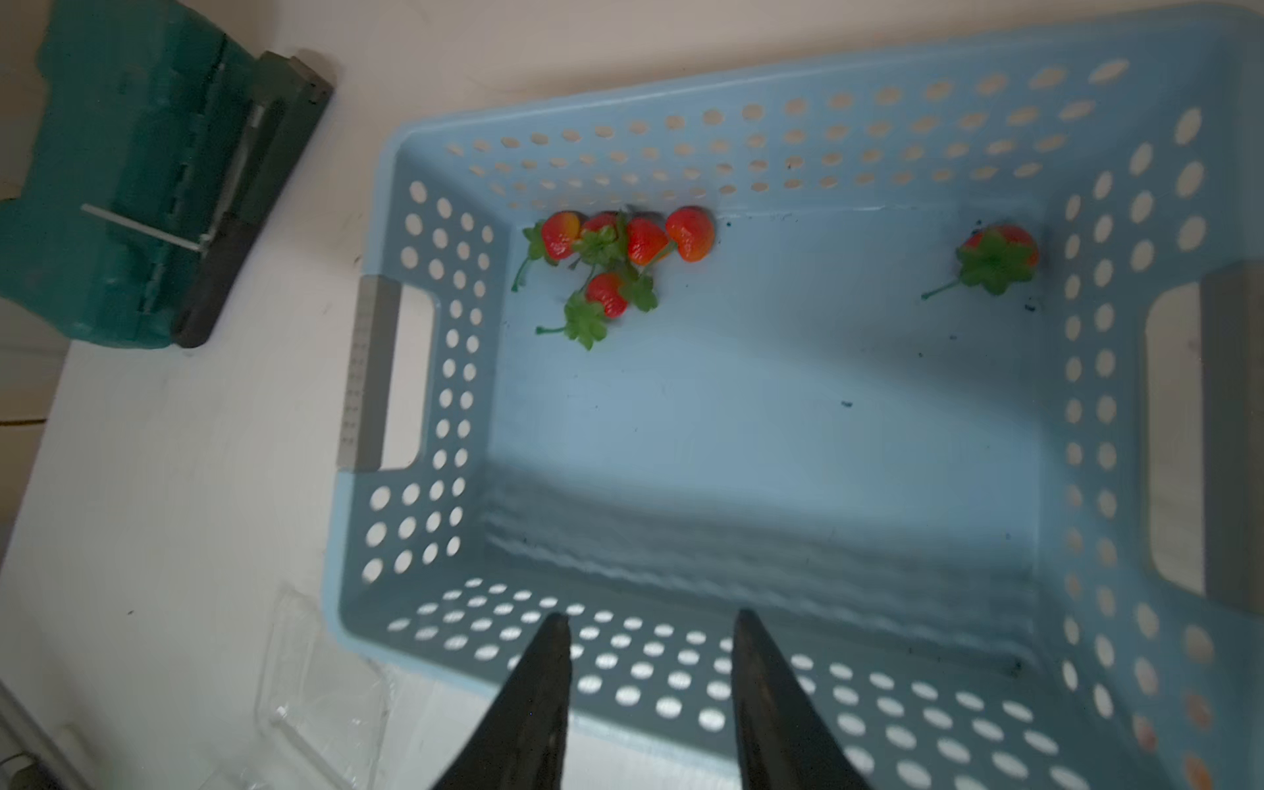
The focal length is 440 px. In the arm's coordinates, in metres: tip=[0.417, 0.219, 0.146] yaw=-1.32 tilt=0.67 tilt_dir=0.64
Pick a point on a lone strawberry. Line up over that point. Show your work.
Lone strawberry: at (995, 261)
Spot straight below the gripper: (712, 541)
Gap right in the picture ≈ 0.121 m
Gap up in the picture ≈ 0.115 m
Picture right, in the arm's axes = (cos(yaw), sin(yaw)) = (cos(-1.32), sin(-1.32)) = (0.248, -0.969)
Picture up, in the arm's axes = (-sin(yaw), cos(yaw)) = (0.969, 0.248)
Move = gap right × picture right + gap up × picture up = 0.121 × (0.248, -0.969) + 0.115 × (0.969, 0.248) = (0.141, -0.089) m
New position = tip + move = (0.417, 0.219) + (0.141, -0.089) = (0.558, 0.130) m
Length of the move = √(0.141² + (-0.089)²) = 0.167 m
Lined up to begin with (within 0.02 m)? 0.167 ≥ 0.02, so no
